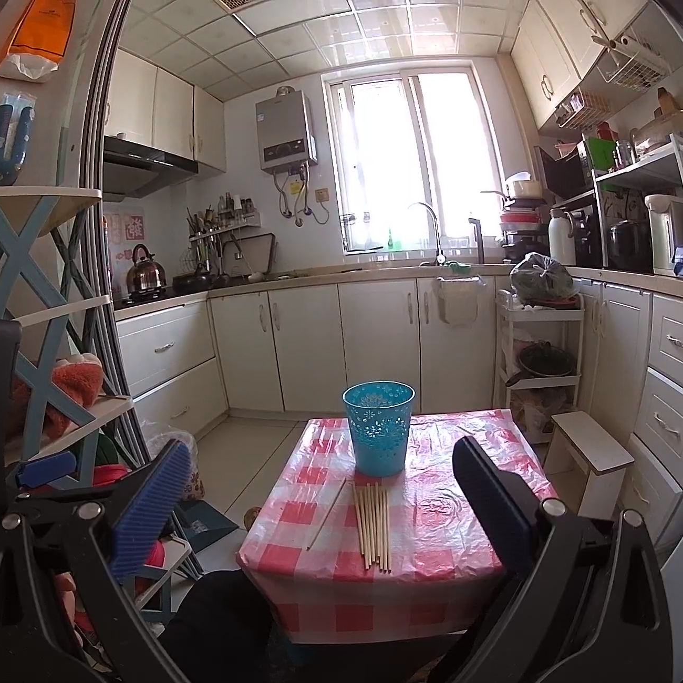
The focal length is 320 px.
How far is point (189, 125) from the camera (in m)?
1.625
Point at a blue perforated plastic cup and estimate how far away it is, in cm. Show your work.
Position in the image: (378, 409)
Edge pixels: (349, 428), (409, 428)
Apparent size = 409 - 349 = 60 px
Physical size: about 11.1 cm
Depth = focal length * physical size / apparent size = 320 * 11.1 / 60 = 59.2 cm
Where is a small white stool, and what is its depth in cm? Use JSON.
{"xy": [585, 463], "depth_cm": 69.6}
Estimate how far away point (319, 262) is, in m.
2.082
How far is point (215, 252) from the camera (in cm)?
210.4
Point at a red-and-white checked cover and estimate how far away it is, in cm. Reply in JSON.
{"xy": [322, 593], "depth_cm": 36.6}
